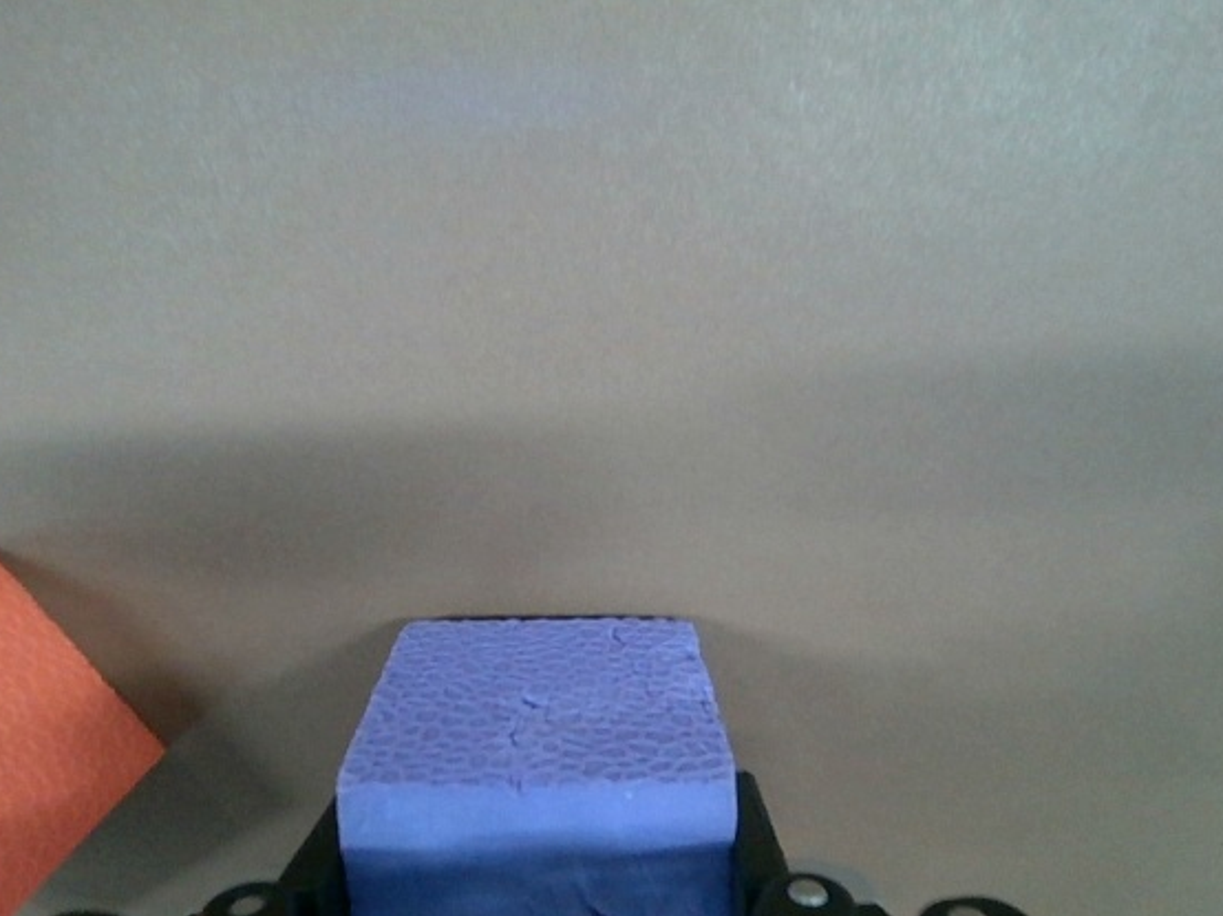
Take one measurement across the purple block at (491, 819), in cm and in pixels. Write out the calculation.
Physical span ≈ 5.7 cm
Edge pixels: (341, 819), (734, 819)
Apparent span = 734 − 341 = 393 px
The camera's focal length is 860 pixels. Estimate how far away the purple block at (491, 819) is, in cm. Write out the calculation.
Distance = focal length × physical span ÷ apparent span = 860 × 5.7 ÷ 393 = 12.5 cm
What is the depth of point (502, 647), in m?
0.164
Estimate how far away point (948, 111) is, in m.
0.158
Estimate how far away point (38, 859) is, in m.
0.150
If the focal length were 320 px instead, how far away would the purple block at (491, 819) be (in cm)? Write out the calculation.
Distance = focal length × physical span ÷ apparent span = 320 × 5.7 ÷ 393 = 4.6 cm
